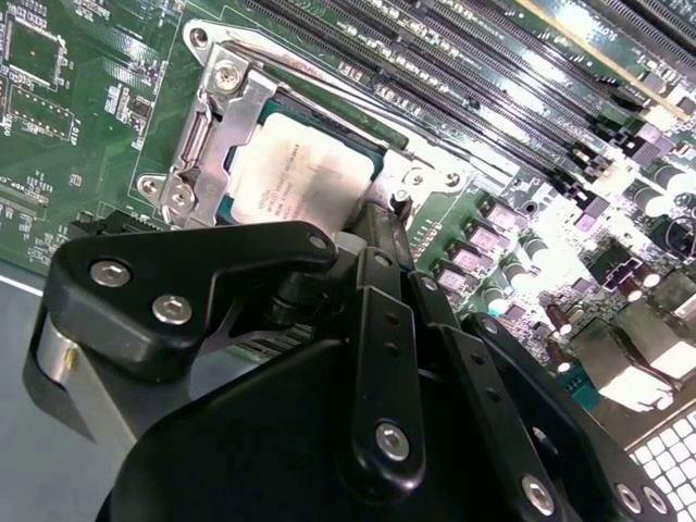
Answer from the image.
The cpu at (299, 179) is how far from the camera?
14.9 cm
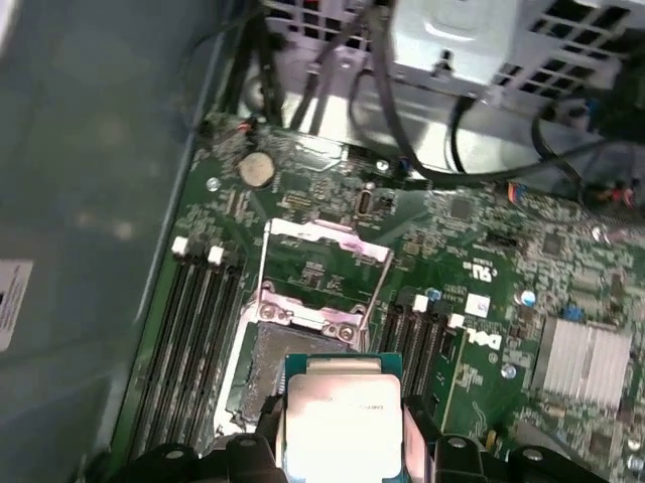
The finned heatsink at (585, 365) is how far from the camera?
22.4 cm
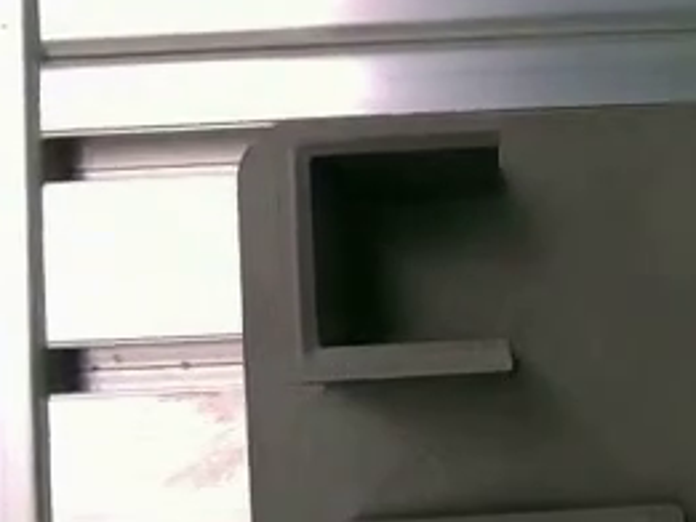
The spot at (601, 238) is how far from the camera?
18.9 cm
